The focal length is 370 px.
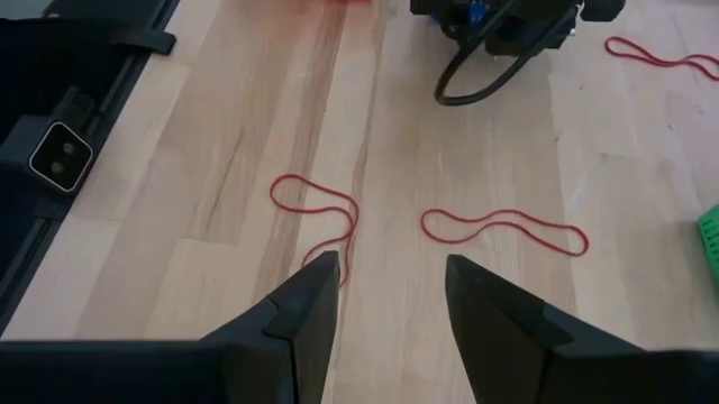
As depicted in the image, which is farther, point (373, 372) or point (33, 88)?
point (33, 88)

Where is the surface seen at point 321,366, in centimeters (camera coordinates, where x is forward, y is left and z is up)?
(8.2, 0.9, -3.7)

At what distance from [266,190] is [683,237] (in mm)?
382

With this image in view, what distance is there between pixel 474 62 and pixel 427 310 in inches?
10.95

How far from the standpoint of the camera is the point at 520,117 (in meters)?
0.377

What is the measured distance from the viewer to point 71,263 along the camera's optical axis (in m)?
0.274

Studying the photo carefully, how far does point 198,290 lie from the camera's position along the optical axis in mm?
275

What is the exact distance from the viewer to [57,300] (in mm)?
263

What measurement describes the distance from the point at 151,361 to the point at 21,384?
0.013 meters

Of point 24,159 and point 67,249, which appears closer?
point 24,159

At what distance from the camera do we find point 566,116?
384 mm

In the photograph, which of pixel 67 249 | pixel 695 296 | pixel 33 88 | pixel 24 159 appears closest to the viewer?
pixel 24 159

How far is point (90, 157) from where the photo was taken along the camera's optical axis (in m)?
0.302

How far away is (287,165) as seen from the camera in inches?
12.86

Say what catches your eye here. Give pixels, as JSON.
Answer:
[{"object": "red band", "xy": [316, 211]}]

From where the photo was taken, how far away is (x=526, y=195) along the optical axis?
33.7cm

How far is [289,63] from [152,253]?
22.5 cm

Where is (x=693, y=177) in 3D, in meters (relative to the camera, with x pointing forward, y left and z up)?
(0.365, -0.334, 0.027)
